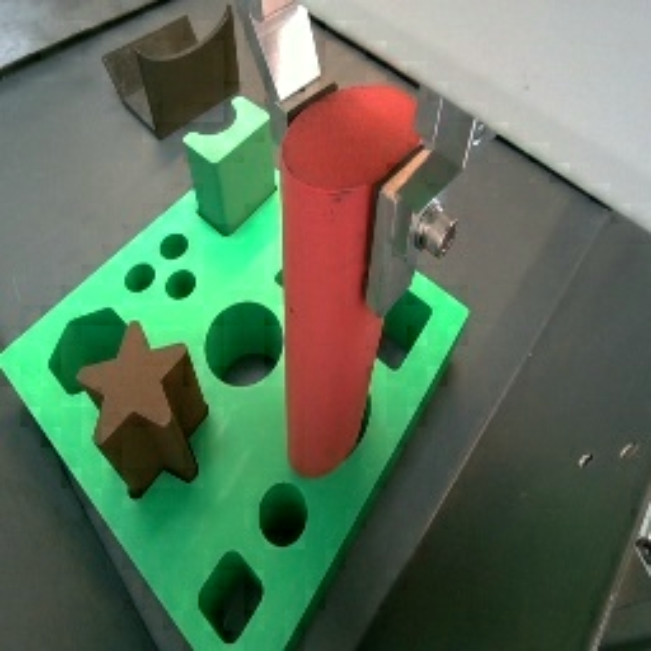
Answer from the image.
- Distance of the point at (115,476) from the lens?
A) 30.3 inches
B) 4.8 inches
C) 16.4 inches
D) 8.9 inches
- D) 8.9 inches
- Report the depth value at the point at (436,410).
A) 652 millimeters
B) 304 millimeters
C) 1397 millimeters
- B) 304 millimeters
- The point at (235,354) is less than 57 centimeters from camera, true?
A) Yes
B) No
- A) Yes
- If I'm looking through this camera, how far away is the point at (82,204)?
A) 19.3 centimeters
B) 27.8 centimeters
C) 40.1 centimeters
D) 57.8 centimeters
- C) 40.1 centimeters
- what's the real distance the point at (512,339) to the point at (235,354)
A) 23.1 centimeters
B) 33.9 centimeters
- A) 23.1 centimeters
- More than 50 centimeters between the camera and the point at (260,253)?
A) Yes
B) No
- B) No
